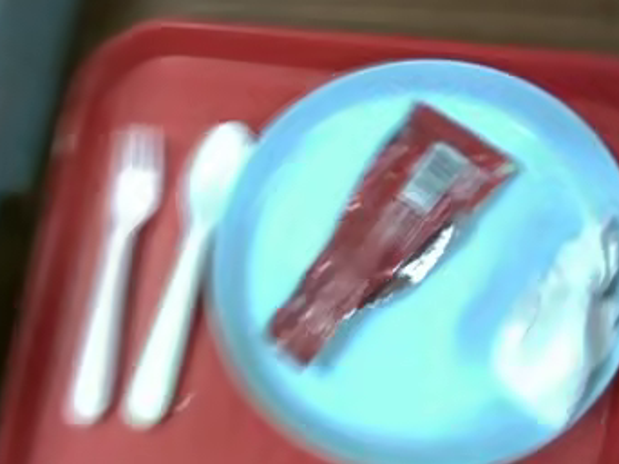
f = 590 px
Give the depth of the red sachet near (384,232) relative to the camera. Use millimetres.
The red sachet near (384,232) sits about 264 mm away.
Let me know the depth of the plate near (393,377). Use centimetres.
It's roughly 26.8 cm from the lens.
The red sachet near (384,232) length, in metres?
I make the red sachet near (384,232) about 0.130 m.
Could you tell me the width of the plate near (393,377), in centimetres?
Probably around 17.9 cm.
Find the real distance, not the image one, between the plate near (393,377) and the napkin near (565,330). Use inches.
2.9 in
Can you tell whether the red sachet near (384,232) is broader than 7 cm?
No.
